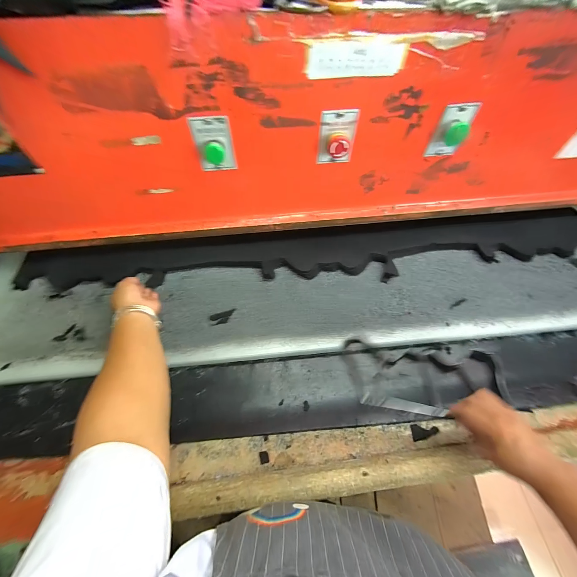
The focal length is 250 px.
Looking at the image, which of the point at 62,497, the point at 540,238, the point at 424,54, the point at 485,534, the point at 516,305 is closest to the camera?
the point at 62,497

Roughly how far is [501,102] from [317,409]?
2.040ft

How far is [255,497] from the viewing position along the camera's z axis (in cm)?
37.5

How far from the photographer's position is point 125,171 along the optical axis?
1.485ft

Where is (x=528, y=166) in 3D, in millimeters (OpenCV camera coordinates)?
(514, -262, 534)

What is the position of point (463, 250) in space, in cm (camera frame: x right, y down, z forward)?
(43.6, -9.4, 62.5)

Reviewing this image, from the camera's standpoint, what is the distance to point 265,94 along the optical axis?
37.1 cm

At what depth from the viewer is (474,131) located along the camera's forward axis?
46.3 centimetres

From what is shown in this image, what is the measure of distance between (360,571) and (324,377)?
332mm

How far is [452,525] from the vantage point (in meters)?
1.06

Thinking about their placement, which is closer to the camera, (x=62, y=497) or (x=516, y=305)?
(x=62, y=497)

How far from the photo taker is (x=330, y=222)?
0.59 m

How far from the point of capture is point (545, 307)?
559 millimetres

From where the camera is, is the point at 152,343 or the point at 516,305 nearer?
the point at 152,343

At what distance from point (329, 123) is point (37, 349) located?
2.300 ft

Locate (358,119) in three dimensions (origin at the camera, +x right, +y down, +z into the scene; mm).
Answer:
(118, -283, 418)

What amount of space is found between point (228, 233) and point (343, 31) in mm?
388

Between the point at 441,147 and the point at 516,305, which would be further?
the point at 516,305

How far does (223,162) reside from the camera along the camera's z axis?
44.9 centimetres

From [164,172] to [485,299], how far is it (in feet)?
2.41

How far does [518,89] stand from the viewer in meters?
0.40

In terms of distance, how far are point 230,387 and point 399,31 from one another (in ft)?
2.06

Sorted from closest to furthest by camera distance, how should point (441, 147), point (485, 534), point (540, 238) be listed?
point (441, 147)
point (540, 238)
point (485, 534)
